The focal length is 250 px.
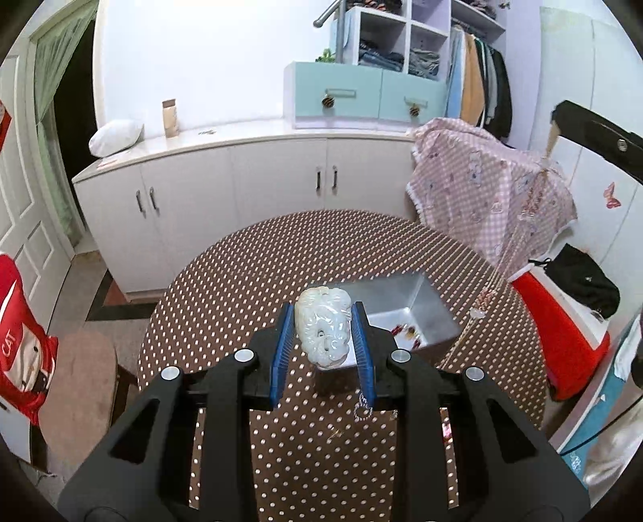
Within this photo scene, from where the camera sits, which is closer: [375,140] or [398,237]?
[398,237]

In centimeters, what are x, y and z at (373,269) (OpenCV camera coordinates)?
(7.5, 3.2, 36.7)

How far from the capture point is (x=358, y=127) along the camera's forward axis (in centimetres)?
97.4

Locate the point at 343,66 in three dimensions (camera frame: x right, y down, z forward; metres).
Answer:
(0.080, -0.718, 0.788)

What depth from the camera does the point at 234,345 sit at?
9.94 inches

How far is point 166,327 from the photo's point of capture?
0.257 meters

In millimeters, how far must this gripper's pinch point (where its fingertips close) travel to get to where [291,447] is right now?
151

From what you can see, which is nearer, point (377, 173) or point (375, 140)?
point (375, 140)

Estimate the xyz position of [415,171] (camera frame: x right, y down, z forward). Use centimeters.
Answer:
(41.4, -34.6, 102.7)

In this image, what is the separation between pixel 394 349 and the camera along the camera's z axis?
3.30 inches

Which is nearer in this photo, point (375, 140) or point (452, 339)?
point (452, 339)

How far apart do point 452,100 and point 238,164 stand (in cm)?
101.0

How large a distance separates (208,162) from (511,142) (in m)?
1.550

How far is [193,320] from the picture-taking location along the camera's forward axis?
0.897 feet

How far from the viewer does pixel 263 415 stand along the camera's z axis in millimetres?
192

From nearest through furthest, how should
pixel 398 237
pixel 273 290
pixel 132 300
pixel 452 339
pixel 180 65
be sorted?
1. pixel 452 339
2. pixel 273 290
3. pixel 398 237
4. pixel 180 65
5. pixel 132 300

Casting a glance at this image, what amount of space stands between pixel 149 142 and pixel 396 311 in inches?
51.72

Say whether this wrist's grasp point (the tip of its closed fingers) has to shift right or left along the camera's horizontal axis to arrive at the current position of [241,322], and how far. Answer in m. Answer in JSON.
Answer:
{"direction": "left", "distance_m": 0.098}

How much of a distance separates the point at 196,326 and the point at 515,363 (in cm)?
41.2

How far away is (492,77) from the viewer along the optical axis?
2.724ft

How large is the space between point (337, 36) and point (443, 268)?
0.986m

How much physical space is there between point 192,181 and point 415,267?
0.836 meters

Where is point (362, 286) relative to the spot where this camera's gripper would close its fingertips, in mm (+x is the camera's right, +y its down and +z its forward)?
(42, 6, 129)

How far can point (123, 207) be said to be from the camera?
0.779 metres

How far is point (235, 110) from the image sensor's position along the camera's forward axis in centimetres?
111.1

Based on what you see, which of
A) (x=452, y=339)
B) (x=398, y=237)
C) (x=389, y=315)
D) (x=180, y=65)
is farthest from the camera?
(x=180, y=65)

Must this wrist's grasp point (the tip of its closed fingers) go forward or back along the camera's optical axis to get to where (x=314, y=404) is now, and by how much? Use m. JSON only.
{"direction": "forward", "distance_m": 0.075}
